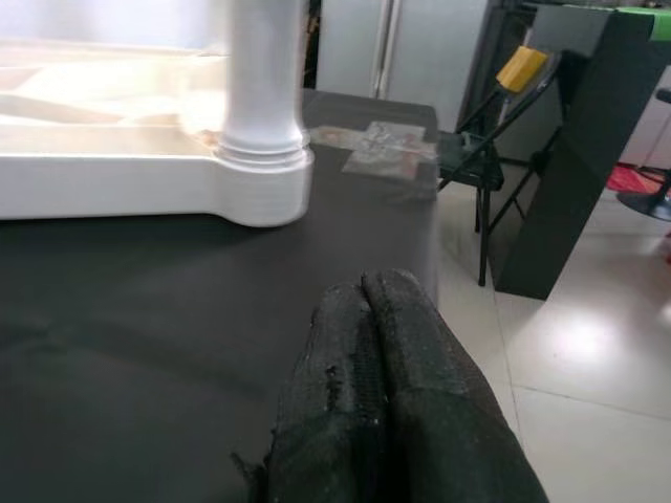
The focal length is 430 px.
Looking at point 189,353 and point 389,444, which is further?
point 189,353

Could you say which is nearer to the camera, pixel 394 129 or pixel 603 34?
pixel 394 129

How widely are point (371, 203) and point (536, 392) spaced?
3.146 feet

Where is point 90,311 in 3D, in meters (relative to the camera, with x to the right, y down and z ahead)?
(-0.115, 0.027, 0.197)

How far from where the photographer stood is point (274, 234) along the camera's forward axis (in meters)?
0.272

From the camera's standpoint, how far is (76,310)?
19.7cm

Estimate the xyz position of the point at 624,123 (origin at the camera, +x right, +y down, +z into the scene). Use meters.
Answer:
(0.734, -0.336, 1.103)

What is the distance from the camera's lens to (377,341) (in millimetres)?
72

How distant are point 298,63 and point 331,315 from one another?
208 millimetres

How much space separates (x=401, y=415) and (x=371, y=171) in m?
0.333

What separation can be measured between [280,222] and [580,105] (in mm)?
1112

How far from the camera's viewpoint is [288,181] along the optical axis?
266 mm

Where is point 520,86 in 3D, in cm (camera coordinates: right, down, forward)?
(52.9, -48.9, 125.2)

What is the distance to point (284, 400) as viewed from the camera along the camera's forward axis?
0.067 metres

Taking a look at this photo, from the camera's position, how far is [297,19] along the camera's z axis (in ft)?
0.746

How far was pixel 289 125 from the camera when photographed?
25.9 centimetres

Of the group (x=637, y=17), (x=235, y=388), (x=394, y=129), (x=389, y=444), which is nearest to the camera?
(x=389, y=444)

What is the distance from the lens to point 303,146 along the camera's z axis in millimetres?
272

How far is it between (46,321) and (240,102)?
148 mm

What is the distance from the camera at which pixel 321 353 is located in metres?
0.069

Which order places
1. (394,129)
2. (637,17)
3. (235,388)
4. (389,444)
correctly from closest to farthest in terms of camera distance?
(389,444) < (235,388) < (394,129) < (637,17)

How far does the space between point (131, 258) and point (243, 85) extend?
11.4cm
